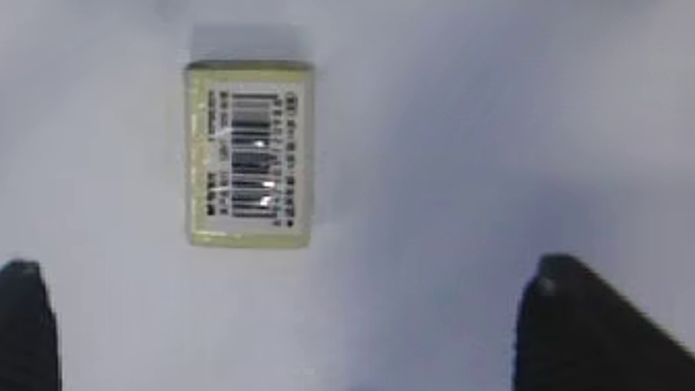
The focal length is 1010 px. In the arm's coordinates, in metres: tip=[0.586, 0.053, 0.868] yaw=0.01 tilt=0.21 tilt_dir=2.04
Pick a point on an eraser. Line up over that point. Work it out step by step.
Eraser: pixel (249, 152)
Where the gripper would land: (306, 147)
Offset right in the picture ~ -0.010 m
Offset up in the picture ~ -0.001 m
Picture right, in the arm's axes = (cos(yaw), sin(yaw)) = (cos(0.01), sin(0.01)) = (1.000, 0.010)
Picture up, in the arm's axes = (-sin(yaw), cos(yaw)) = (-0.010, 1.000)
Move = offset right * picture right + offset up * picture up = -0.010 * (1.000, 0.010) + (-0.001) * (-0.010, 1.000) = (-0.010, -0.001) m
Target = tip + move = (0.586, 0.053) + (-0.010, -0.001) = (0.576, 0.052) m
Distance to move = sqrt((-0.010)**2 + (-0.001)**2) = 0.010 m
Lined up to begin with (within 0.02 m)? 0.010 < 0.02, so yes
